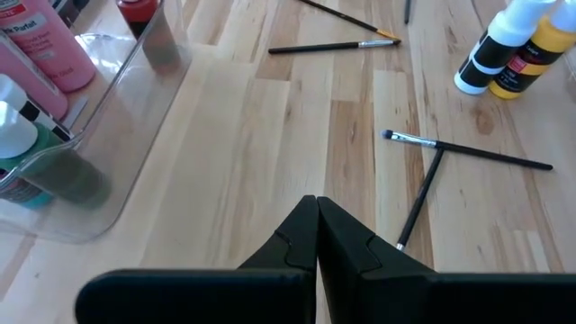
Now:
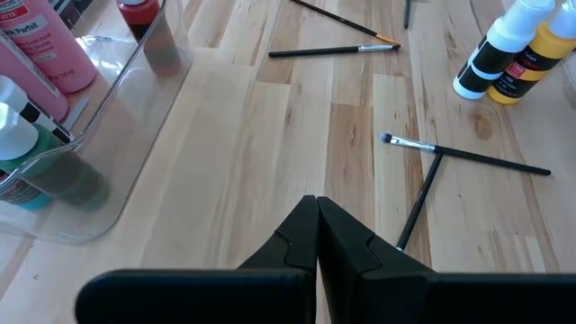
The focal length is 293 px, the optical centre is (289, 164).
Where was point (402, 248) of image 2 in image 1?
[403, 245]
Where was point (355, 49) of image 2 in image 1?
[356, 44]
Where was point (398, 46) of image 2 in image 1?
[398, 41]
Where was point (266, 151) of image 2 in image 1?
[267, 148]
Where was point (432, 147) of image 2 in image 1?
[433, 142]
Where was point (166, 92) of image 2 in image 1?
[166, 89]
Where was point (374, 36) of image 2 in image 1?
[375, 31]
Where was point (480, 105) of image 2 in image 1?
[481, 100]
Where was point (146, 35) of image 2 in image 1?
[144, 33]
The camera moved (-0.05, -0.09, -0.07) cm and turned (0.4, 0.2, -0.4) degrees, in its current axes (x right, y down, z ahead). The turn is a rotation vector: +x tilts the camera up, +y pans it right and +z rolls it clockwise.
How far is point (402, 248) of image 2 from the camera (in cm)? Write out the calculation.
In image 1: (403, 245)
Lens distortion: small
Without the rotation = (403, 245) rotated by (-0.4, -0.2, 0.4) degrees = (401, 248)
Shift in x = 401 - 402 = -1 px, too small to triangulate
Depth ~ 22.8 cm
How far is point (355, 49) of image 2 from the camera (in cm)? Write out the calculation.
In image 1: (356, 44)
Lens distortion: small
Without the rotation = (356, 44) rotated by (-0.4, -0.2, 0.4) degrees = (356, 47)
Shift in y = 47 - 49 = -2 px, too small to triangulate
Depth ~ 33.8 cm
